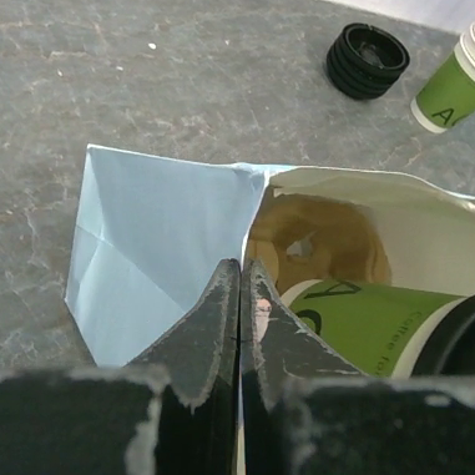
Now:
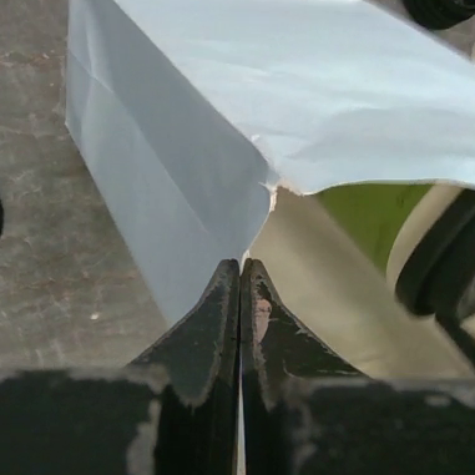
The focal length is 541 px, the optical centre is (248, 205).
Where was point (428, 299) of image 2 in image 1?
moved
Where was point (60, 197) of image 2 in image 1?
[56, 350]
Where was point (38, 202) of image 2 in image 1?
[33, 362]
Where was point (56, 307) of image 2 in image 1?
out of view
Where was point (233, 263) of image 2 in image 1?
on the gripper
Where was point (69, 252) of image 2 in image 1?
hidden
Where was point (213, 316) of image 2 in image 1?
on the gripper
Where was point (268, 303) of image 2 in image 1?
on the gripper
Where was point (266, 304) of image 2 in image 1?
on the gripper
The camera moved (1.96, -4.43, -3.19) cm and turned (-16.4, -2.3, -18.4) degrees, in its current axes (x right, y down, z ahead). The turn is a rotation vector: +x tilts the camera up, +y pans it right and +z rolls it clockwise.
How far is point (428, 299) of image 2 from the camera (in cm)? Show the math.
In image 1: it moved, so can't triangulate
Estimated depth ≈ 22.3 cm
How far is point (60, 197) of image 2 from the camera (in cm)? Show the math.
In image 1: (56, 350)
Lens distortion: small
Without the rotation = (56, 350) rotated by (16.4, 2.3, 18.4) degrees = (73, 132)
Shift in y = 132 - 197 = -65 px
Pixels from centre = 132 - 205 = -73 px
Depth = (focal length · move down - pixels from centre · move ahead) / shift = (541 · (-4.43) - (-73) · (-3.19)) / (-65) = (-2396.63 - 232.87) / (-65) = -2629.5 / (-65) = 40.5 cm
